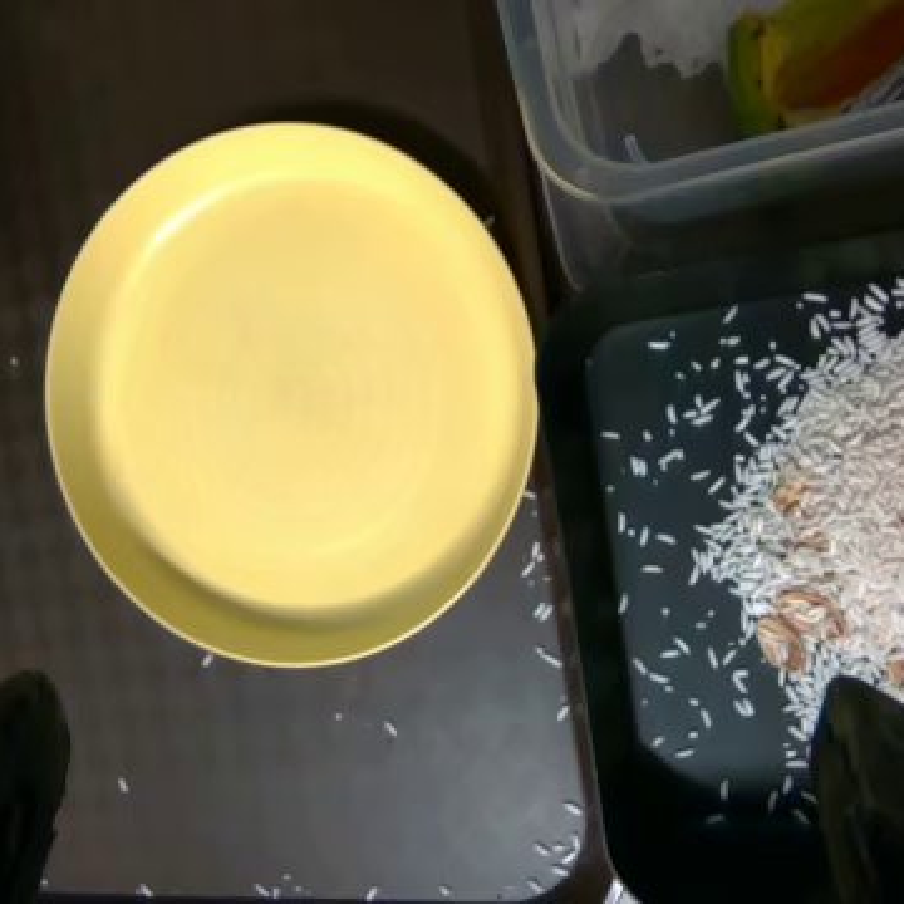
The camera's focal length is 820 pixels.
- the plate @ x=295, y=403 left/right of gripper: left
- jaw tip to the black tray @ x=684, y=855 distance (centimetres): 21
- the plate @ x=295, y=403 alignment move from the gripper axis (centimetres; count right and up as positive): (-5, -4)
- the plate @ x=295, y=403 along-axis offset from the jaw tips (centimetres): 20
